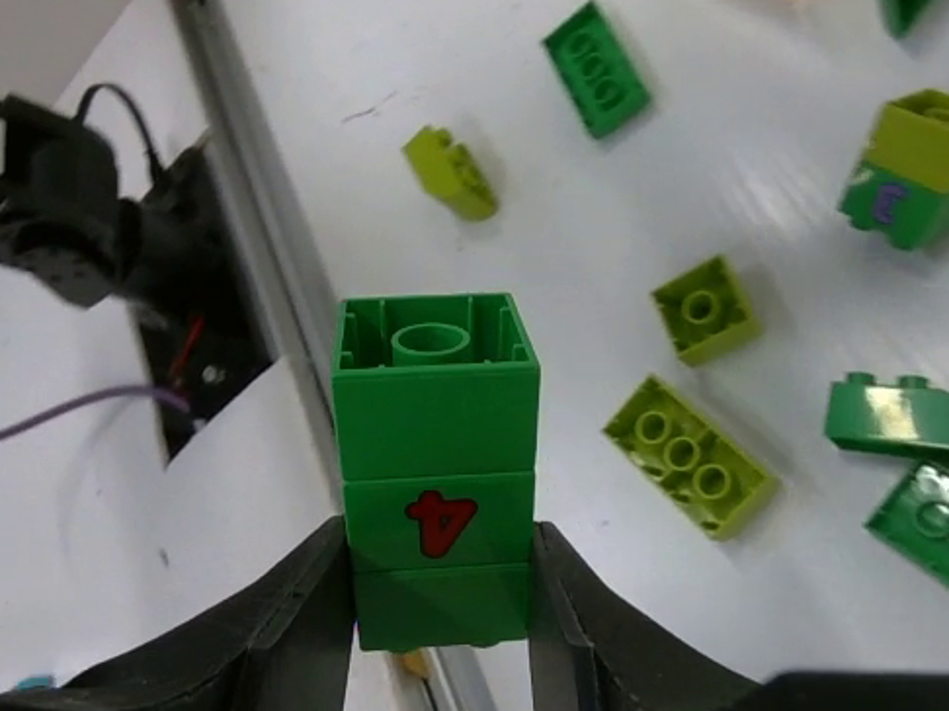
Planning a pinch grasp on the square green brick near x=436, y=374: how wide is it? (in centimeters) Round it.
3
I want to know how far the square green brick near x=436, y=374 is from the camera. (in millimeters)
114
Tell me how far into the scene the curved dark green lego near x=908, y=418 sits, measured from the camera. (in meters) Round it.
0.24
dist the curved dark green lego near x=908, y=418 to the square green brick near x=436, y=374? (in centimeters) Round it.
20
